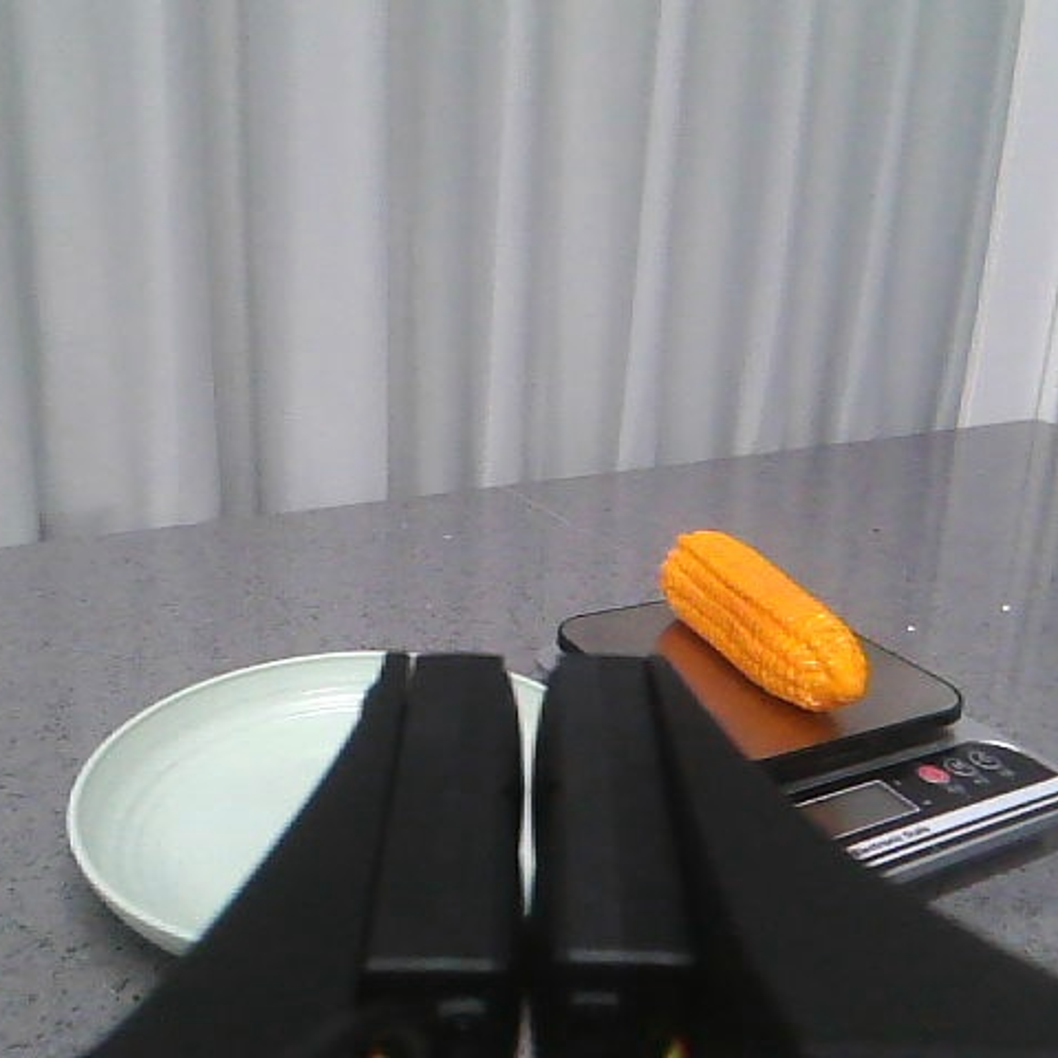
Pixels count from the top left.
Which direction, right or left, gets the corn at (763, 622) over to the plate at (181, 803)?
Left.
Would a finger opening of 70 mm be too small for the corn at (763, 622)? (yes/no)
No.
Is the corn at (763, 622) down or up from the scale platform at (911, 783) as it appears in the image?
Up.
Which way, left or right, should the plate at (181, 803) be dragged across the image to reach the scale platform at (911, 783)?
Right.
